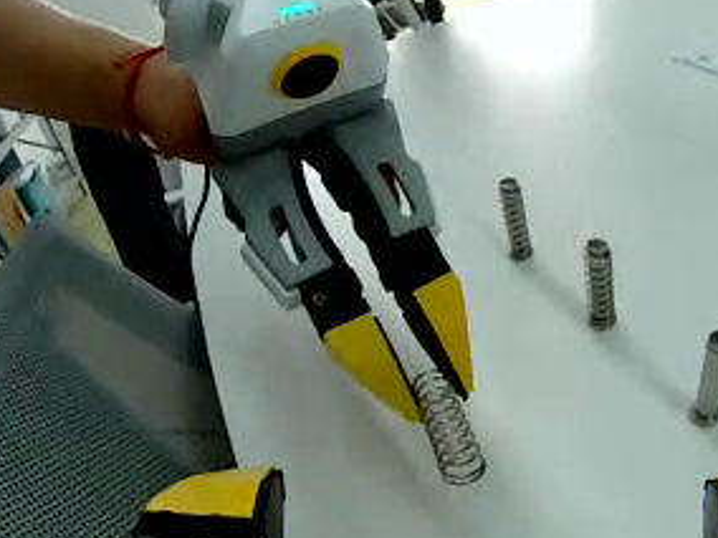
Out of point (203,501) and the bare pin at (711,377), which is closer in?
Point (203,501) is closer.
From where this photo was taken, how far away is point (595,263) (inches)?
Roughly 9.9 in.
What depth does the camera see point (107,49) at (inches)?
That's 10.0 in.
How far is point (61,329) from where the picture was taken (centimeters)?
It's about 31.8 cm away.
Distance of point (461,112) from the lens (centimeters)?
About 54.5 cm from the camera.
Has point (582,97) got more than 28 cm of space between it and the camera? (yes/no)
yes
